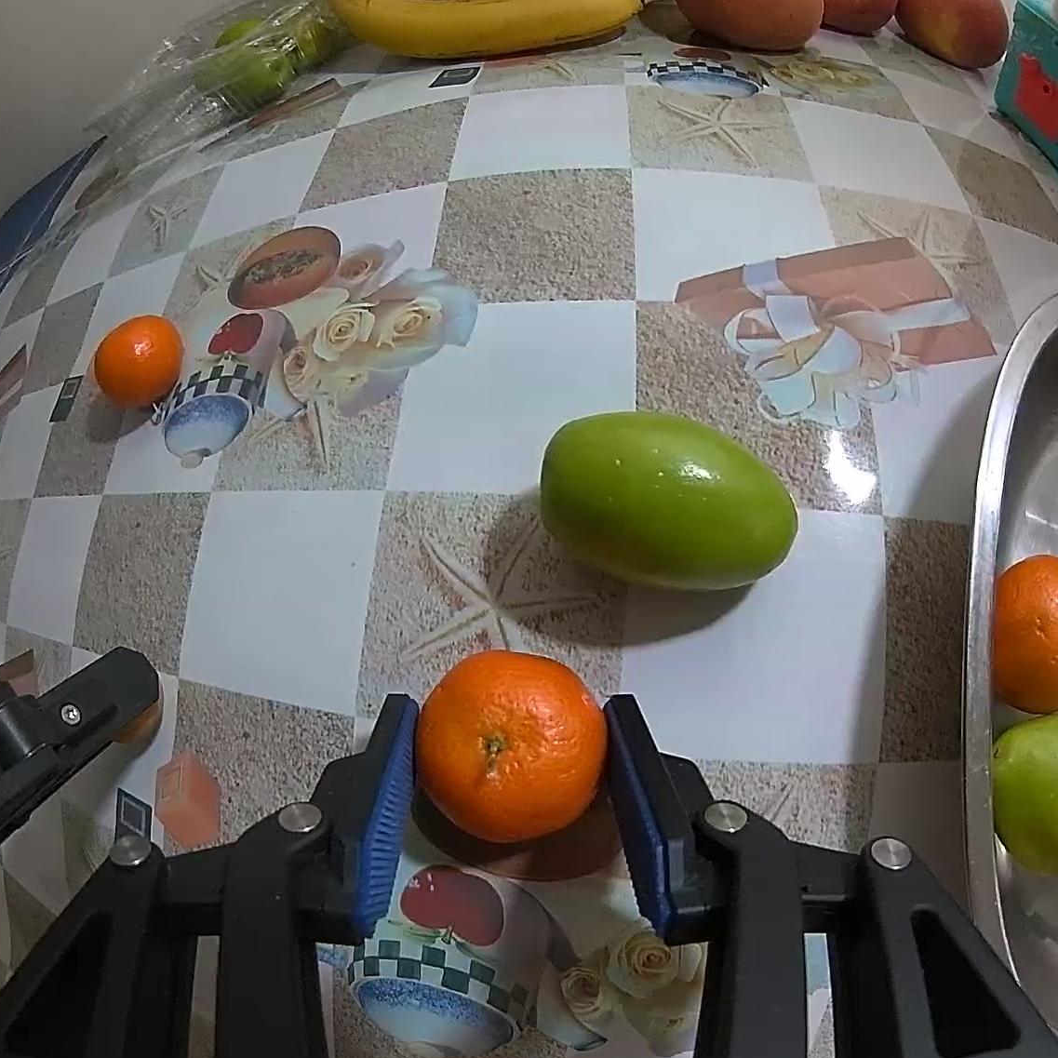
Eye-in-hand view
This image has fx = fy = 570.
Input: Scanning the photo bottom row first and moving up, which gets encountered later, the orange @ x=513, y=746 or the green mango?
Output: The green mango.
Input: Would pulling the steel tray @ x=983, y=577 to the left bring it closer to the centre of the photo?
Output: Yes.
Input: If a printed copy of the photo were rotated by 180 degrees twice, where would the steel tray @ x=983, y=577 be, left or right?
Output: Right.
